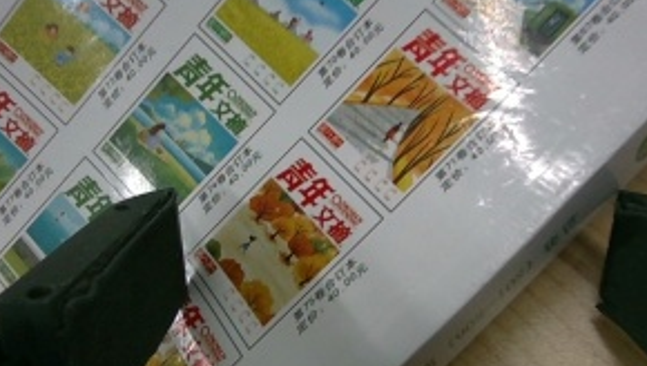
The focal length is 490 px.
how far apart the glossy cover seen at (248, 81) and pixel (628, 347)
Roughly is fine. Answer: 0.10m.
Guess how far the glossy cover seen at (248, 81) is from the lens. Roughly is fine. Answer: 0.12m.
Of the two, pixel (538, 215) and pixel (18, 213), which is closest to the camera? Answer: Pixel (538, 215).
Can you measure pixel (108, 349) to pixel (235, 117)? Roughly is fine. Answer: 0.06m.
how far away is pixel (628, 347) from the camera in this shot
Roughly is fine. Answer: 0.09m.
